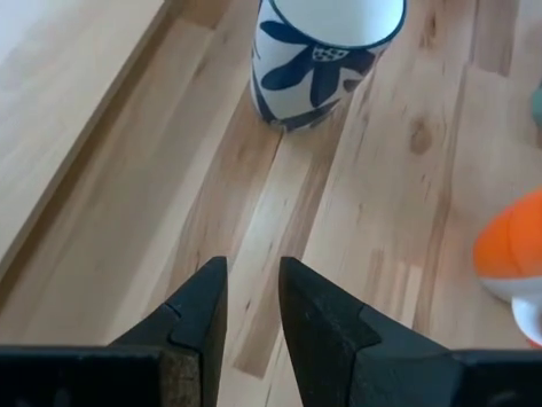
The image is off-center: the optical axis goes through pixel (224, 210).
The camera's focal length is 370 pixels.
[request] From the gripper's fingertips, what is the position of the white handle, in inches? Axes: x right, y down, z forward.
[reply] 7.1, 1.8, 4.7
